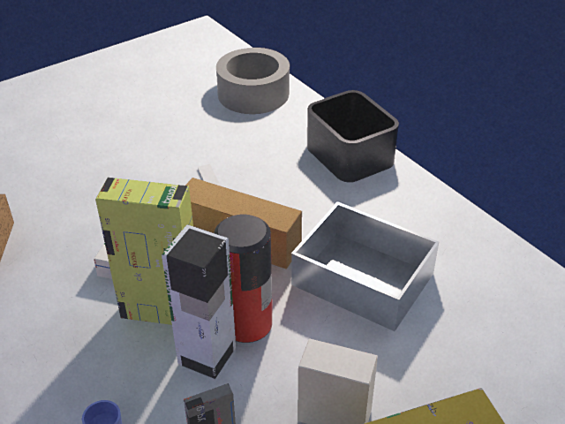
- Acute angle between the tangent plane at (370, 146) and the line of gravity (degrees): 0
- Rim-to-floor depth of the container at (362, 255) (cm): 4.6
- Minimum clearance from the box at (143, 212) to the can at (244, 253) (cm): 2.7
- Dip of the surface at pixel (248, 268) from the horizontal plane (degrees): 90
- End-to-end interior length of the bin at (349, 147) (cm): 9.5
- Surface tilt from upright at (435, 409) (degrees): 90
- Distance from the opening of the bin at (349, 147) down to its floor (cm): 5.6
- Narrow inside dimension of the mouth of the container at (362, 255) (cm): 9.3
